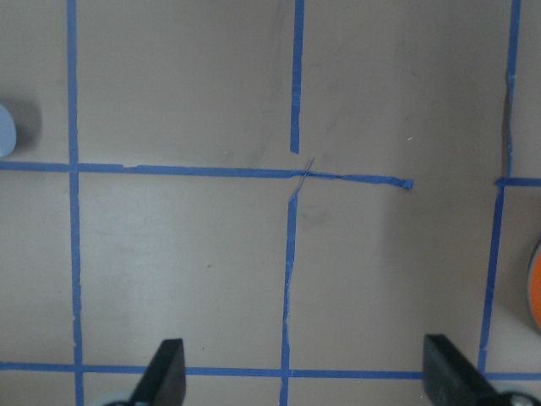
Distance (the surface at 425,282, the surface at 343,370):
145 mm
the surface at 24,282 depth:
453 mm
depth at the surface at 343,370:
478 mm
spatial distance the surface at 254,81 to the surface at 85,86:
183 mm
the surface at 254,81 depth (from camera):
432 mm
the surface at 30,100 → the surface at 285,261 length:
335 mm
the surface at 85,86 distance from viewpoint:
428 mm
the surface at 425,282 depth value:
467 mm
